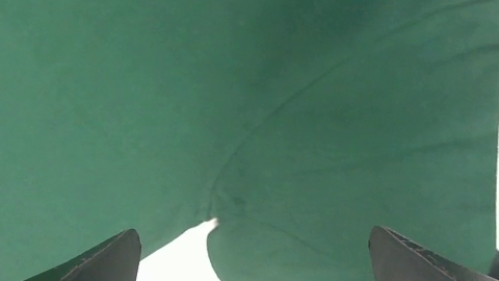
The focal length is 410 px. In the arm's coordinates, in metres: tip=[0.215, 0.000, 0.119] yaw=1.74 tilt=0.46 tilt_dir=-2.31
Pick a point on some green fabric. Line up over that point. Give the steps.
Green fabric: pixel (293, 87)
Spot straight below the gripper: (309, 132)
Error right in the image ~ -0.010 m
Error up in the image ~ 0.026 m
Image right, in the arm's axes = (cos(yaw), sin(yaw)) = (cos(1.74), sin(1.74)) = (-0.168, 0.986)
Image up, in the arm's axes = (-sin(yaw), cos(yaw)) = (-0.986, -0.168)
Move = error right * image right + error up * image up = -0.010 * (-0.168, 0.986) + 0.026 * (-0.986, -0.168) = (-0.024, -0.014) m
New position = tip + move = (0.215, 0.000) + (-0.024, -0.014) = (0.191, -0.014) m
Length of the move = sqrt((-0.024)**2 + (-0.014)**2) = 0.028 m
Lined up to begin with (within 0.02 m)? 0.028 >= 0.02, so no
